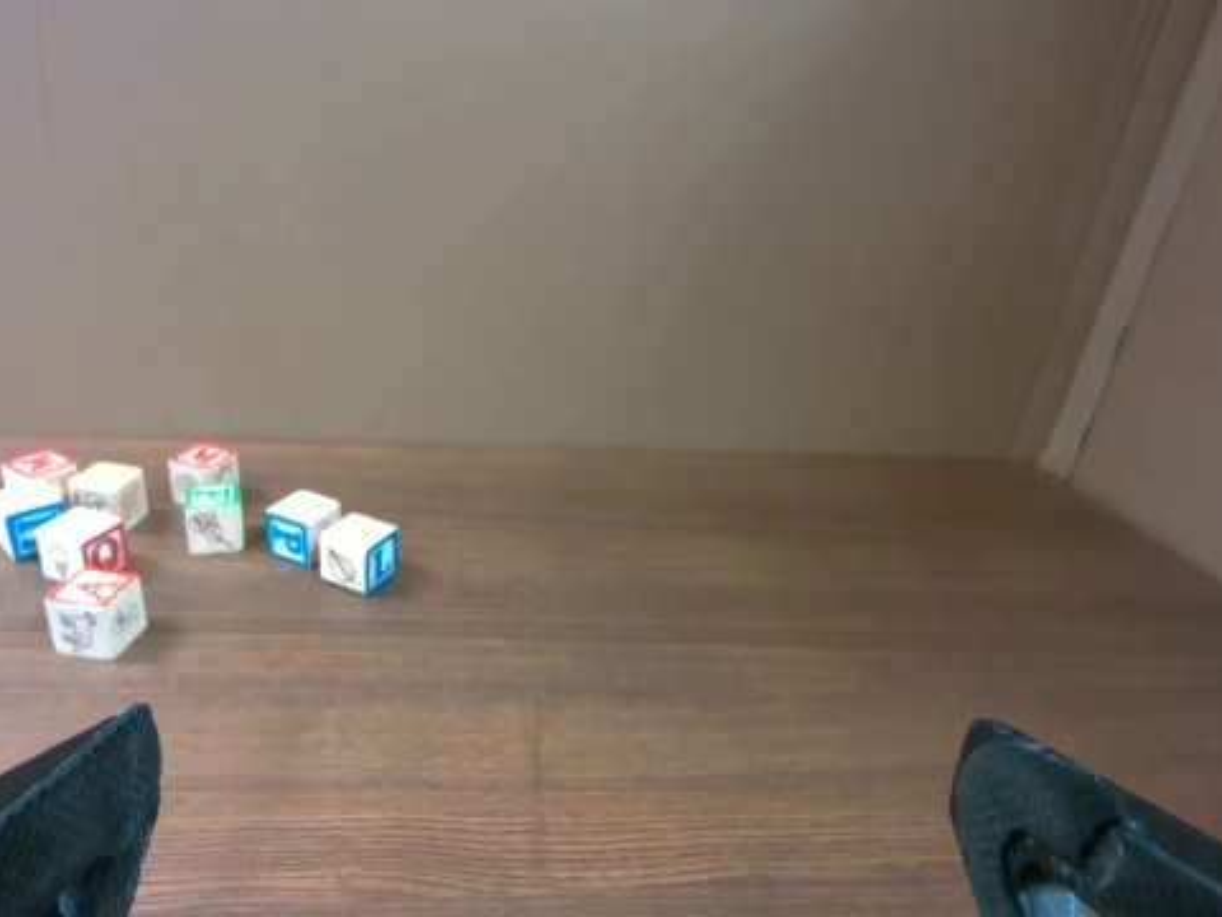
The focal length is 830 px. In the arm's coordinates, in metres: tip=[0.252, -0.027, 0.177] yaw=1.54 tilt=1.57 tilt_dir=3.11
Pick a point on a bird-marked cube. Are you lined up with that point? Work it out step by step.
Bird-marked cube: pixel (92, 602)
Going straight down, the gripper lands: below the image
Gap right in the image ~ -0.200 m
Gap up in the image ~ 0.241 m
Image right, in the arm's axes = (cos(yaw), sin(yaw)) = (cos(1.54), sin(1.54)) = (0.031, 1.000)
Image up, in the arm's axes = (-sin(yaw), cos(yaw)) = (-1.000, 0.031)
Move = gap right * image right + gap up * image up = -0.200 * (0.031, 1.000) + 0.241 * (-1.000, 0.031) = (-0.247, -0.193) m
Target = tip + move = (0.252, -0.027) + (-0.247, -0.193) = (0.005, -0.220) m
Length of the move = sqrt((-0.247)**2 + (-0.193)**2) = 0.313 m
Lined up (within 0.02 m)? 0.313 >= 0.02, so no
